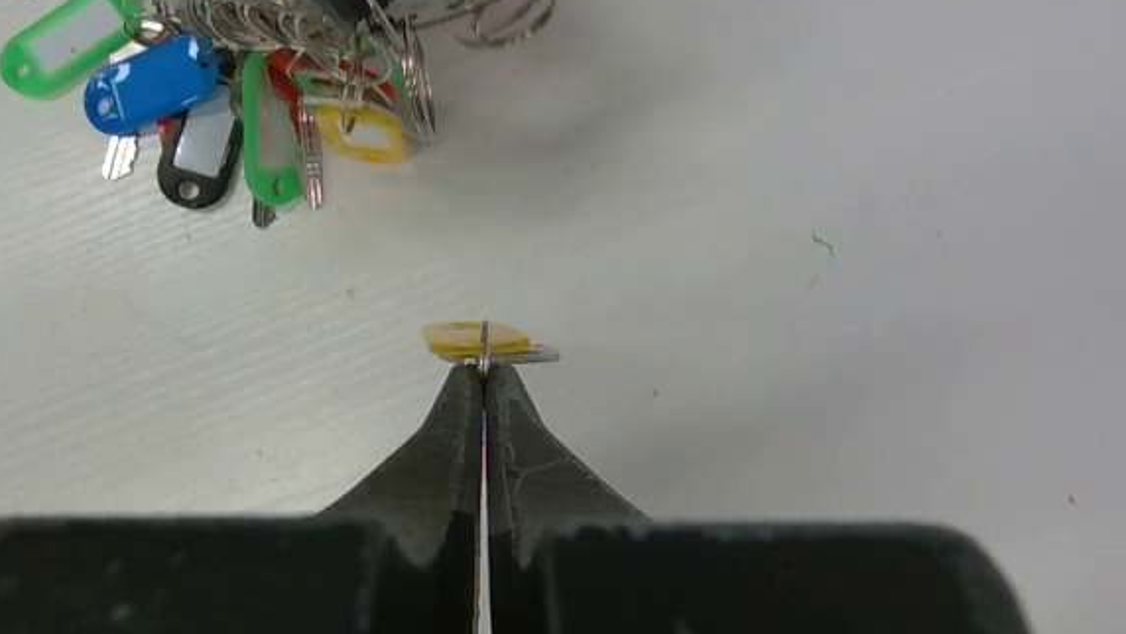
Check the length of the yellow tag at (x=375, y=136). A rough figure will do. Tell me briefly. Answer: About 3 cm, I think.
Measured side to side, is the yellow tag at (x=375, y=136) larger than 3.9 cm? (Y/N) Answer: N
Estimate how far from the lens the yellow tag at (x=375, y=136) is. A rough figure will do. Tell me briefly. Answer: Roughly 24 cm.
